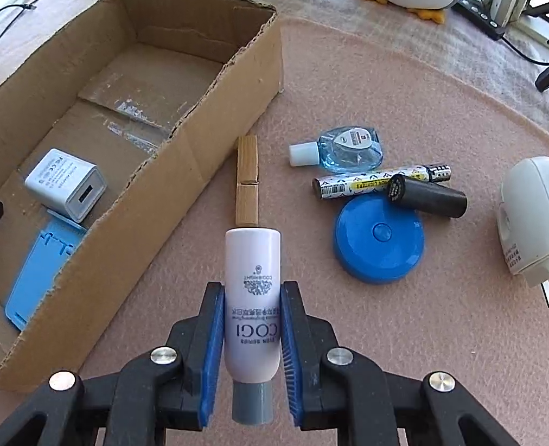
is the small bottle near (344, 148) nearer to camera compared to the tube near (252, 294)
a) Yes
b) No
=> b
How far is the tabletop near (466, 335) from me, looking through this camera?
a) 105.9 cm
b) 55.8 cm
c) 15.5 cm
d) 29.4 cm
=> c
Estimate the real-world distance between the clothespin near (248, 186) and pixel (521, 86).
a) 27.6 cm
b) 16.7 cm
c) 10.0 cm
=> a
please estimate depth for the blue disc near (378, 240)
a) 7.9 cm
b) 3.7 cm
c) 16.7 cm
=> c
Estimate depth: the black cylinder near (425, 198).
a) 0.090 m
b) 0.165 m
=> b
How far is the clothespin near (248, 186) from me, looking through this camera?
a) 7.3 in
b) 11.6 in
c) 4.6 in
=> a
